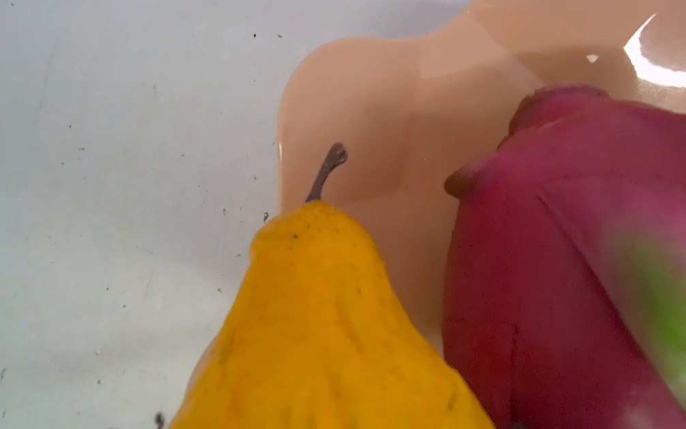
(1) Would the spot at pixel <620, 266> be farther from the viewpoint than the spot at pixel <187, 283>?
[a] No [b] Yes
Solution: a
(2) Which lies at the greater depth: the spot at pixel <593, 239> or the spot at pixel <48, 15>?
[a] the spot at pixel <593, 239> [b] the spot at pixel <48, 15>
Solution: b
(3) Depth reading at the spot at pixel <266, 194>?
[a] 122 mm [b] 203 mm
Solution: b
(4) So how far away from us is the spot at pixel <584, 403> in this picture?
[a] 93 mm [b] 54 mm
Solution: a
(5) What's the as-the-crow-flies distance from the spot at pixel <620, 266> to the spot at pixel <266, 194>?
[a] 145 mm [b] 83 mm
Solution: a
